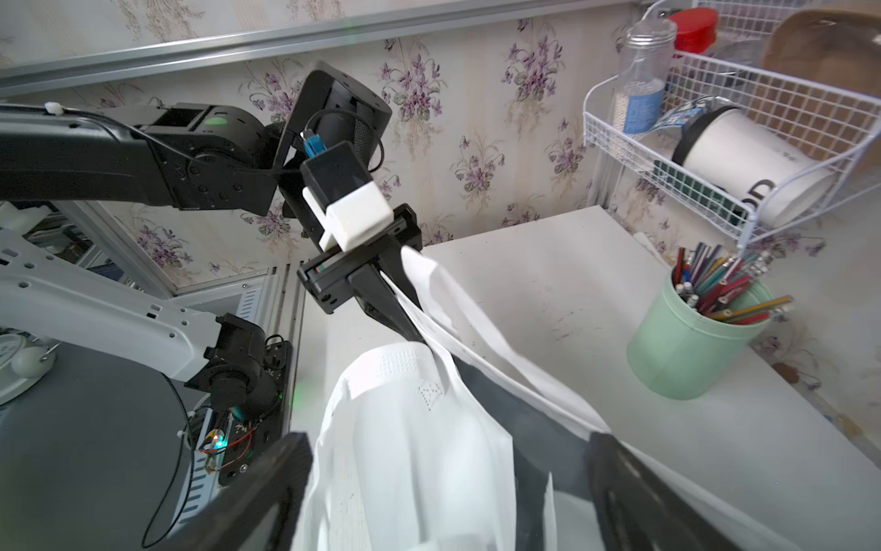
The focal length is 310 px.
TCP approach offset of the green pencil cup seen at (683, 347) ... 0.235 m
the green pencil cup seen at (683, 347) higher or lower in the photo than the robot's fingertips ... higher
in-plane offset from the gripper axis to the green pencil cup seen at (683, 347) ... right 0.286 m, down 0.152 m
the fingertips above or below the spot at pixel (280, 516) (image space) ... above
